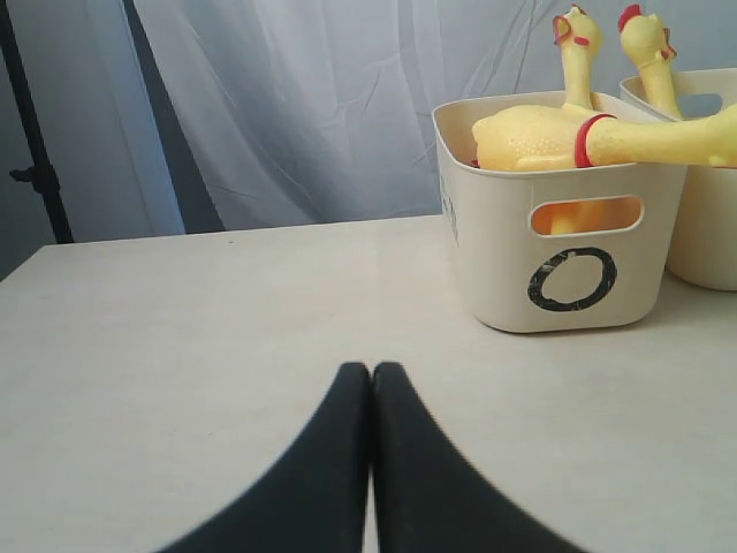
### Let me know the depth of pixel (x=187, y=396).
43.9 cm

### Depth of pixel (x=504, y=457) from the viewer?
35.8 cm

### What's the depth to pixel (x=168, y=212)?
106.9 cm

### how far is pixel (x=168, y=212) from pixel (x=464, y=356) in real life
78.0 cm

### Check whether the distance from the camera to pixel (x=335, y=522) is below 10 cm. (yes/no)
yes

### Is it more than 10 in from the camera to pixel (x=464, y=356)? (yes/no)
yes

